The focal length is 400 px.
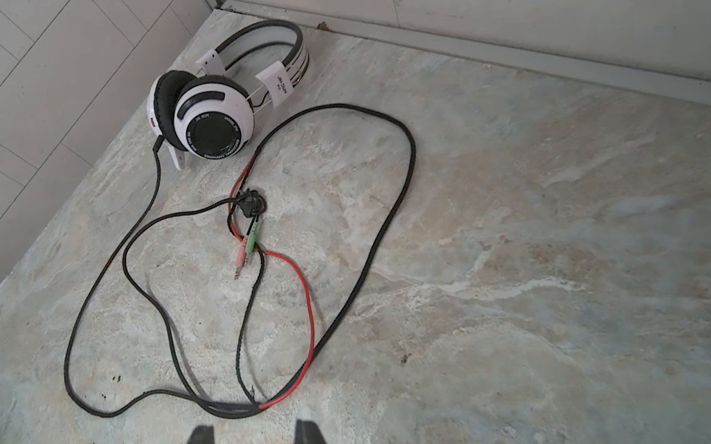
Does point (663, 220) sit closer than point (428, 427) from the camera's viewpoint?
No

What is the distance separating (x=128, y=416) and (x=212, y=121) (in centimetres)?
32.2

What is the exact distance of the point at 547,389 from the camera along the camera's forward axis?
1.028 ft

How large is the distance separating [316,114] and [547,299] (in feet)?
0.971

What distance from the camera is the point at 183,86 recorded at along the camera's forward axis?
1.572 feet

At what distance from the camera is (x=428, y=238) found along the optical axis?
383 millimetres

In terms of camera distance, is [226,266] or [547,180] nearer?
[547,180]

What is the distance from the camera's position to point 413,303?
361 millimetres

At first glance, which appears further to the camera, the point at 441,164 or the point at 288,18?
the point at 288,18

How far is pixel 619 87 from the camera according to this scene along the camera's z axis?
40.1cm

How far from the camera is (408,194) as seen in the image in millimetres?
407

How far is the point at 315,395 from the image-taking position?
13.76 inches

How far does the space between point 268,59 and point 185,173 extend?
200mm

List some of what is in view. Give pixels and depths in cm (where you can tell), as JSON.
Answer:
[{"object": "white-and-black headphones", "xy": [214, 117], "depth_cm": 43.9}, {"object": "long black cable", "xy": [382, 235]}]

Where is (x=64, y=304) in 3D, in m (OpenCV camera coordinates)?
(-0.416, 0.113, 0.492)

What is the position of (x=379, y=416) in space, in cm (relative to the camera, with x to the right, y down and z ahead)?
(1.5, 14.4, 33.0)

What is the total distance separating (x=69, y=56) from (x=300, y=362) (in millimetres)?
608

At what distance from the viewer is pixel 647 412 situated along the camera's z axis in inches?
11.69
